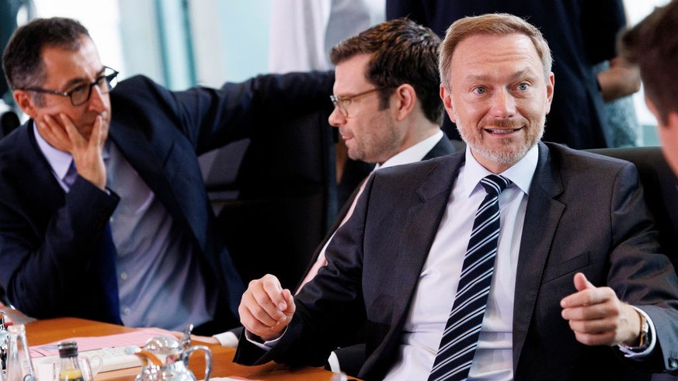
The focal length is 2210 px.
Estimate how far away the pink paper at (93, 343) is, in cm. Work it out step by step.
Edges: (30, 350), (170, 333)
Physical span ≈ 22.3 cm
Span in pixels = √((170 - 30)² + (350 - 333)²) = 141 px
Depth = focal length · physical span / span in pixels = 2210 · 22.3 / 141 = 349.5 cm
